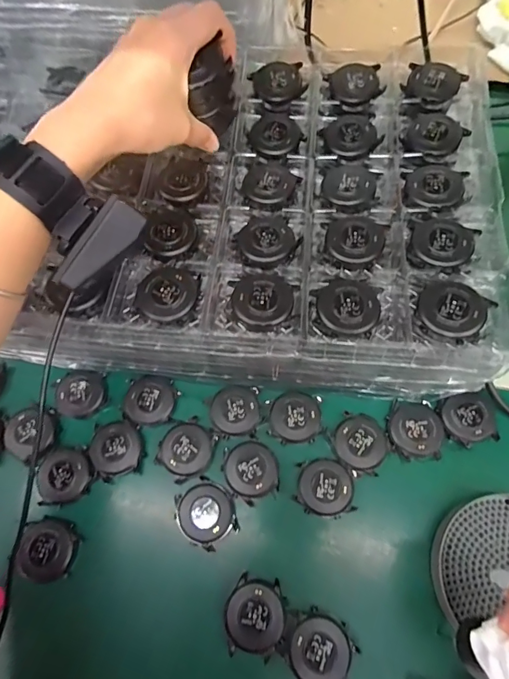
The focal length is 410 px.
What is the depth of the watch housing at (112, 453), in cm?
35.3
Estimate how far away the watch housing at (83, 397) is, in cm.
37.3
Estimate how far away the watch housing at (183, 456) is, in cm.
34.9
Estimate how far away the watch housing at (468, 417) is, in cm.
34.8
